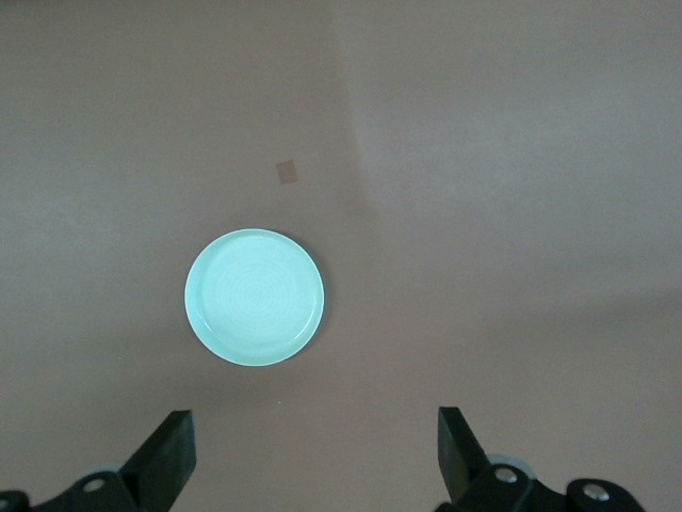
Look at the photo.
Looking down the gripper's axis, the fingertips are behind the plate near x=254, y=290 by 401mm.
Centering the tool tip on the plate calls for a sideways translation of 114mm left.
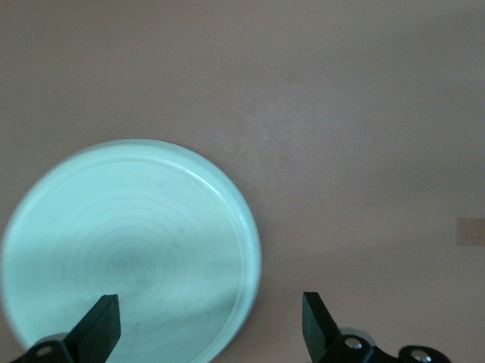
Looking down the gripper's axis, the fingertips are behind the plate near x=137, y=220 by 46mm.
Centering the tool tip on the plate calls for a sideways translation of 53mm left.
